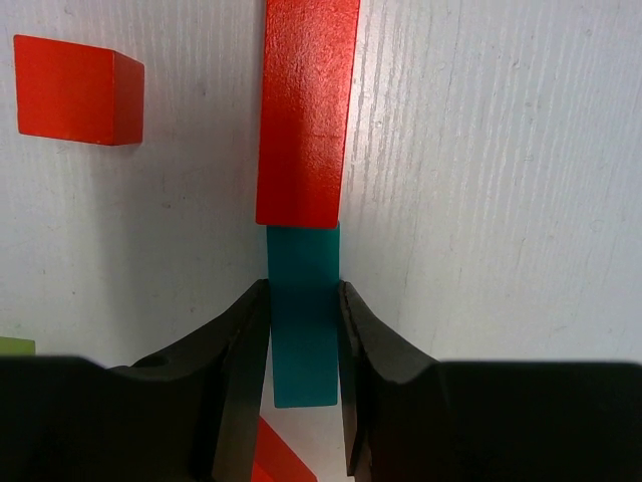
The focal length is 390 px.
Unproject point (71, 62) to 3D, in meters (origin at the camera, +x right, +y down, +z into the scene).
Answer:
(-0.065, -0.048, 0.101)

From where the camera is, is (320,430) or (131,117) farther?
(320,430)

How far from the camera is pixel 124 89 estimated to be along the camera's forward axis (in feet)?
0.363

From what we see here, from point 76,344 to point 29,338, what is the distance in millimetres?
17

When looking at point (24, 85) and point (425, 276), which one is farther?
point (425, 276)

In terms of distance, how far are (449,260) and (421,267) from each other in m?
0.011

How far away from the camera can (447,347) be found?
16.6 centimetres

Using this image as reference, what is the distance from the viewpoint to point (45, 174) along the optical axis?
0.429ft

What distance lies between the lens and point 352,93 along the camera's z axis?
133mm

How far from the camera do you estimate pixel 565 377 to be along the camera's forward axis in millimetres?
34

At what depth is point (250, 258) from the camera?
14.6cm

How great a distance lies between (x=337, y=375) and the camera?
0.148m

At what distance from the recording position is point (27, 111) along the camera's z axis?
10.3 centimetres

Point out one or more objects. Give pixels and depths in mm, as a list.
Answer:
- teal-blue block (304, 263): 136 mm
- long red bar (306, 110): 111 mm

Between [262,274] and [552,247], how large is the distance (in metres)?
0.116

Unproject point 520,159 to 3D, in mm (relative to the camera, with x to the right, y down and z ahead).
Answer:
(74, -33, 145)

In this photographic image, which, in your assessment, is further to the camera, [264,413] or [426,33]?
[264,413]

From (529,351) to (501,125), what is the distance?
0.099 meters
